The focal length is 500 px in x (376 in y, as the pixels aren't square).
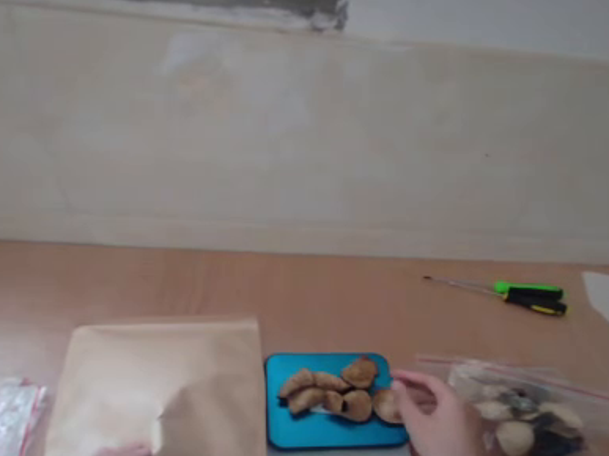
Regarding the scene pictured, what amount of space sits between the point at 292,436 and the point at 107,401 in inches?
6.40

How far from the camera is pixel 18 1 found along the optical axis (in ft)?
1.571

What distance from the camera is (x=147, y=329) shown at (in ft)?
1.556

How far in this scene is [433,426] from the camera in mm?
377

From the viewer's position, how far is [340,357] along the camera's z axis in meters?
0.506

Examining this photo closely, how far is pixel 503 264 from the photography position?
718 millimetres

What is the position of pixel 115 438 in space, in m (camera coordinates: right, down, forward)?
(-0.133, 0.198, 0.341)

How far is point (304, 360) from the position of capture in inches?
19.67

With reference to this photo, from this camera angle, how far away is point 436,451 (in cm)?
36.1

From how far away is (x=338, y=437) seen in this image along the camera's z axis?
428 mm

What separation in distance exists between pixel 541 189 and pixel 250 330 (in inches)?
17.23

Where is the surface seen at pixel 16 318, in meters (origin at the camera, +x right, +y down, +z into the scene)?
(-0.322, 0.136, 0.558)

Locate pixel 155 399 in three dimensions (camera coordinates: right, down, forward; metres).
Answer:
(-0.110, 0.170, 0.362)

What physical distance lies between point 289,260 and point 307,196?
13.2 cm

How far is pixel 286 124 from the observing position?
569 millimetres
